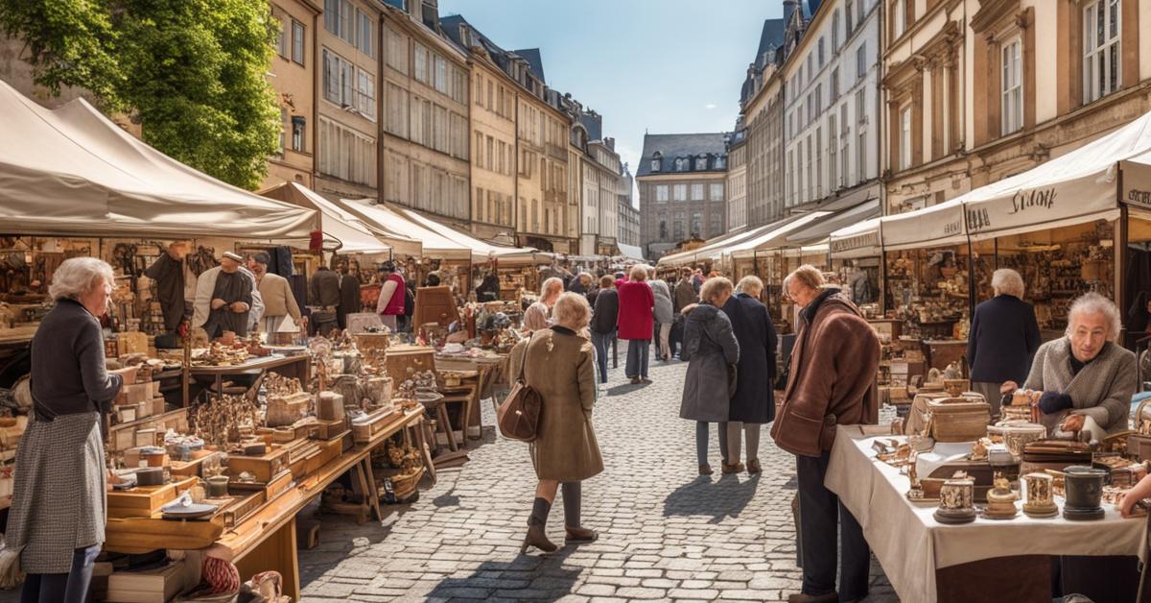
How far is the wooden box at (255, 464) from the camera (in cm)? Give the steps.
Edges: (227, 470), (289, 460)
Actual size: about 37.5 cm
Apparent size = sqrt((289 - 227)^2 + (470 - 460)^2) = 63 px
Focal length: about 980 px
Depth = focal length * actual size / apparent size = 980 * 37.5 / 63 = 583.3 cm
